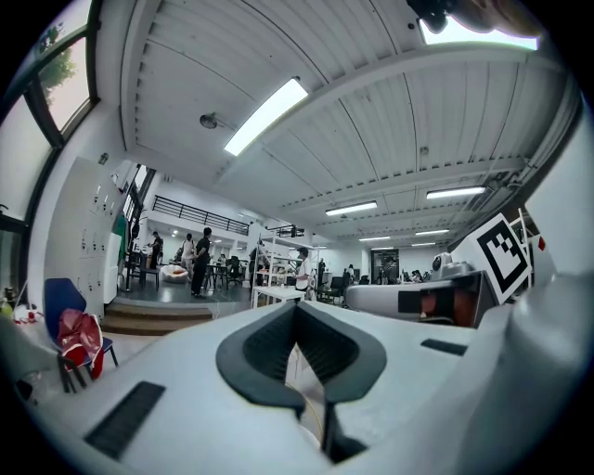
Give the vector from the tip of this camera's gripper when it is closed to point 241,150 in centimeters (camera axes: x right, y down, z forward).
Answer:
(-64.8, -107.7, 140.4)

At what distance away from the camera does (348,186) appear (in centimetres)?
271.9

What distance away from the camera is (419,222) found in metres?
3.776

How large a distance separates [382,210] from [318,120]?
3190 millimetres

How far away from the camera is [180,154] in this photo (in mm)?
1863

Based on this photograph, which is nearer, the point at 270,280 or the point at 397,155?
the point at 397,155

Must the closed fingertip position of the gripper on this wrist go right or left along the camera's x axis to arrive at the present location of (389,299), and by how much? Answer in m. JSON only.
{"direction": "right", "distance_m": 0.077}

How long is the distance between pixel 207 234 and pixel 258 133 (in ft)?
8.344

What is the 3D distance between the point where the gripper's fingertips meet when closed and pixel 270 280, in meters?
2.872

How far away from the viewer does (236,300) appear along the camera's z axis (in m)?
2.960

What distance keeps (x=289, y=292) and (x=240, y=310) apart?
1379 mm

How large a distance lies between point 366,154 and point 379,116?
2.198 ft

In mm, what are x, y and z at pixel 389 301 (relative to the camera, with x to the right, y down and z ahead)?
(84, 59, 103)

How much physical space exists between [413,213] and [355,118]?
3606 millimetres

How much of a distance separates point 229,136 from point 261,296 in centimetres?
309.4

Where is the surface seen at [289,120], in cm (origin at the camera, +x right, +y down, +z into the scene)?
(-5.3, -121.8, 125.3)

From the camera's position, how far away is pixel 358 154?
1.867 metres

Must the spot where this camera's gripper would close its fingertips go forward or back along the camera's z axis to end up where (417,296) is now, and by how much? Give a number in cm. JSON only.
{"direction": "back", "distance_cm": 2.0}

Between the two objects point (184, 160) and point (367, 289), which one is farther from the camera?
point (184, 160)

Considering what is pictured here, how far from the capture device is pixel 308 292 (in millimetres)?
2731

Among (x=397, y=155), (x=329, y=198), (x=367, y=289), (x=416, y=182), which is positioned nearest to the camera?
(x=367, y=289)

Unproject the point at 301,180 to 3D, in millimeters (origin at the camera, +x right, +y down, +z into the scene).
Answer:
(140, -1076, 2695)

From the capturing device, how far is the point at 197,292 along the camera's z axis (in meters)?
2.679

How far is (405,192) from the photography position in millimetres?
2594

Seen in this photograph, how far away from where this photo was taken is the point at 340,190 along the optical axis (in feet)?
9.533

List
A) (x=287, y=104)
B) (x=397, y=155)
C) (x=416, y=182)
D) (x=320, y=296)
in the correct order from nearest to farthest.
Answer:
(x=287, y=104) → (x=397, y=155) → (x=416, y=182) → (x=320, y=296)

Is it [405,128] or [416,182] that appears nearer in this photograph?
[405,128]
